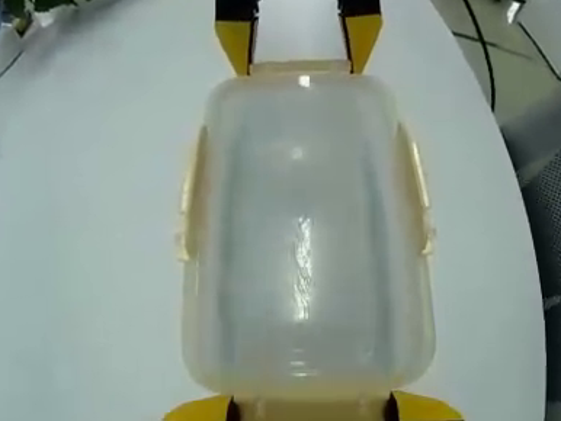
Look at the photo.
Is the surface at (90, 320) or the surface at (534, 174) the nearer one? The surface at (90, 320).
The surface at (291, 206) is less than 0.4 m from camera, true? Yes.
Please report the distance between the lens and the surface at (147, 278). 0.201 m.
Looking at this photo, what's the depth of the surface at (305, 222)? 0.181 m.
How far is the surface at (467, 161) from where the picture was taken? 0.225 m.
